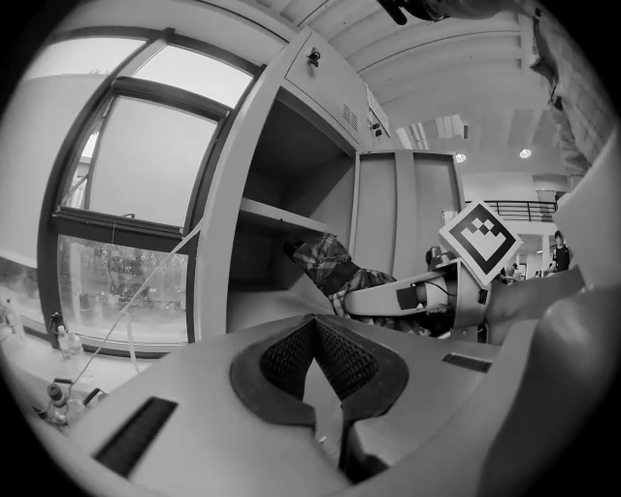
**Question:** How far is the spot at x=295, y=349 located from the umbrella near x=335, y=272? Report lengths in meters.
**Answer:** 0.113

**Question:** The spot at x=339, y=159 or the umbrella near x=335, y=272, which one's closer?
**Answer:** umbrella near x=335, y=272

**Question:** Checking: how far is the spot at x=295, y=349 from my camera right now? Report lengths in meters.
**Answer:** 0.082

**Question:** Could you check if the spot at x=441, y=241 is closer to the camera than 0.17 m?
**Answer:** yep

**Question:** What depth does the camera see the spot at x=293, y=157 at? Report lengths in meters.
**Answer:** 0.425

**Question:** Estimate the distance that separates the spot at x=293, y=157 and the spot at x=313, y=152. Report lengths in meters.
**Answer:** 0.078

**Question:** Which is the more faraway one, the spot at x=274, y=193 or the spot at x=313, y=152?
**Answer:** spot at x=274, y=193

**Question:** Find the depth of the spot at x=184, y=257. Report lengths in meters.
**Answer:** 0.630

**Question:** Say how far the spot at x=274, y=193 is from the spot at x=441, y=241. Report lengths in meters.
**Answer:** 0.641

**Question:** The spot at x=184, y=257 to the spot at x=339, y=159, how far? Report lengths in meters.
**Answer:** 0.848

